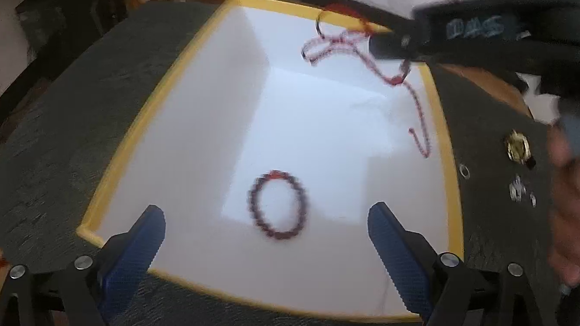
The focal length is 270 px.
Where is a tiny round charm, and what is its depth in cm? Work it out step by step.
Location: (275, 175)
Edge pixels: (253, 218), (305, 192)
Span in the image = √((305 − 253)² + (218 − 192)²) = 58 px
Real span ≈ 5.8 cm
Depth = focal length × real span ÷ span in the image = 270 × 5.8 ÷ 58 = 27.0 cm
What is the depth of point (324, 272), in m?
0.22
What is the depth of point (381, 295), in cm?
20.2
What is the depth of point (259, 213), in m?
0.25
